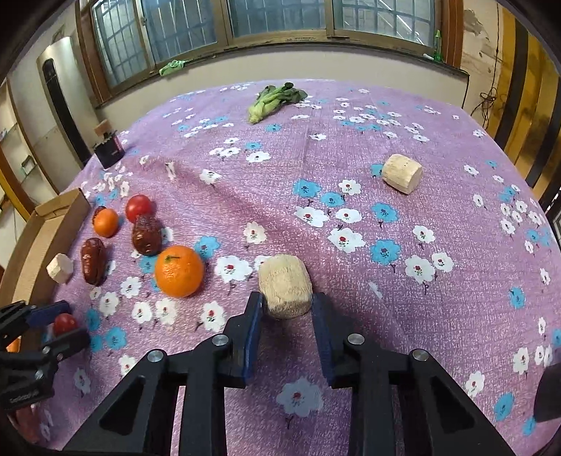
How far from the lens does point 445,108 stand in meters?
0.360

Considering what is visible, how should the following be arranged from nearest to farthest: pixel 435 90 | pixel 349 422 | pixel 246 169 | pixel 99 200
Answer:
1. pixel 349 422
2. pixel 246 169
3. pixel 99 200
4. pixel 435 90

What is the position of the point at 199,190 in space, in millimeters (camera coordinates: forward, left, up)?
(207, 81, 38)

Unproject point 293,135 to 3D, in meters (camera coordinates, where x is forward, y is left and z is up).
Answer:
(0.269, -0.017, 0.121)

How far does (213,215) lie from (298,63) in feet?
3.803

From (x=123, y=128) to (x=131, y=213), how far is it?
6.529ft

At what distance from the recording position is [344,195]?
18.7cm

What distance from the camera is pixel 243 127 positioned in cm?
30.8

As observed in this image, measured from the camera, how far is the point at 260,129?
0.968 ft

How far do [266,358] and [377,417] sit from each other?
0.277 feet

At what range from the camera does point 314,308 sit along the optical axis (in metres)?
0.106

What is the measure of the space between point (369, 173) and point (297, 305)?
0.159m

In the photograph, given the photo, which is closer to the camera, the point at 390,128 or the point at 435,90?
the point at 390,128

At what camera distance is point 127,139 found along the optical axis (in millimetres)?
409

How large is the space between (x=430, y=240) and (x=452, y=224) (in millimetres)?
38

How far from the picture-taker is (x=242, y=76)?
1044 mm

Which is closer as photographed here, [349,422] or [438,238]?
[349,422]

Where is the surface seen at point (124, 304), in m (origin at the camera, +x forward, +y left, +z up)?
(0.138, 0.129, -0.060)

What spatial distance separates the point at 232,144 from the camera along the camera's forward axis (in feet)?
0.894

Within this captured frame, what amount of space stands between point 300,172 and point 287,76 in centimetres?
111.4

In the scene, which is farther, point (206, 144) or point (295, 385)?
point (206, 144)

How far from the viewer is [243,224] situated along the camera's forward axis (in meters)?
0.173

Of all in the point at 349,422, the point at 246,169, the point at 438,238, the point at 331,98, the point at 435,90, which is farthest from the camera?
the point at 435,90
